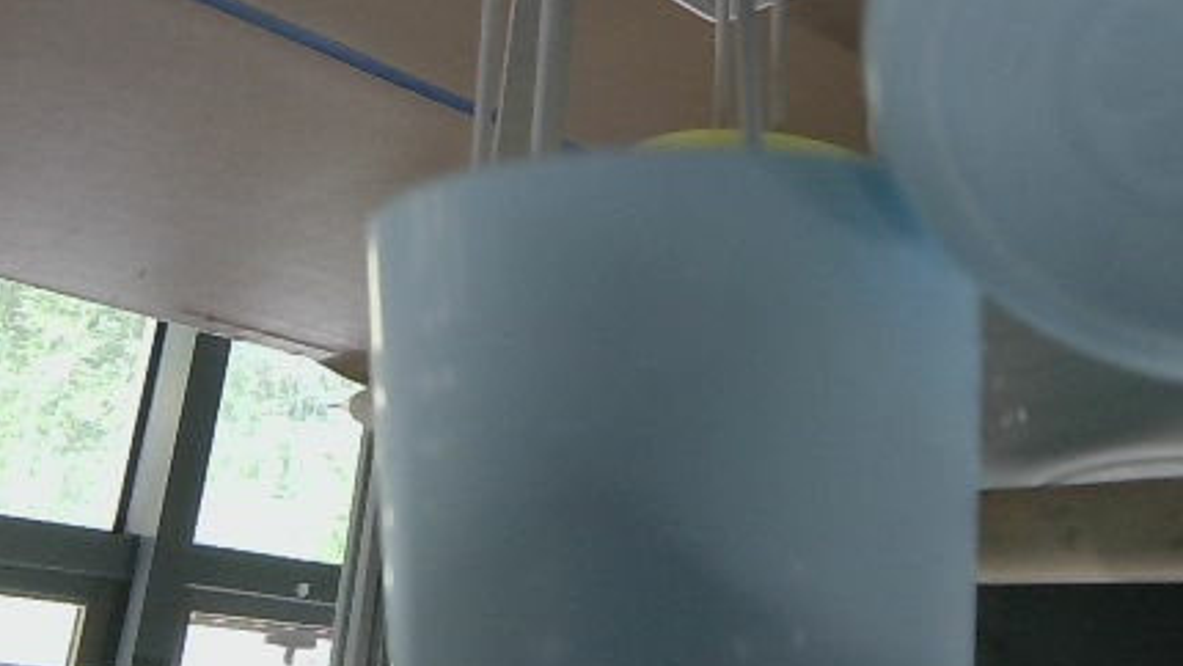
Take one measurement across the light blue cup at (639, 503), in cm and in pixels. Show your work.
Actual size ~ 5.4 cm
Opposite edges: (386, 503), (972, 503)
Apparent size = 972 - 386 = 586 px
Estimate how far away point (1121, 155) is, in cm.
10.2
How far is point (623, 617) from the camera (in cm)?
10.2
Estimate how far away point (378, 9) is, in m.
0.40
